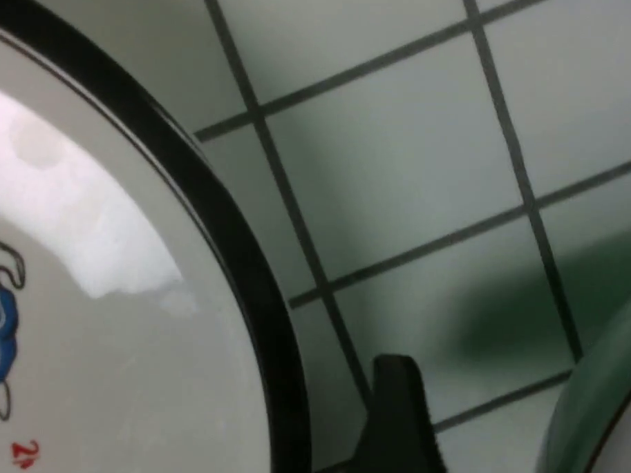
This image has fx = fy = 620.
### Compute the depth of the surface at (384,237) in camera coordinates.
132 millimeters

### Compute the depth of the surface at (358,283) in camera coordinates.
134 millimeters

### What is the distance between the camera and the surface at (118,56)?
121 millimeters

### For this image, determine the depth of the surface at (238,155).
126 millimeters

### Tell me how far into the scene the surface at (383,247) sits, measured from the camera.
133 millimeters

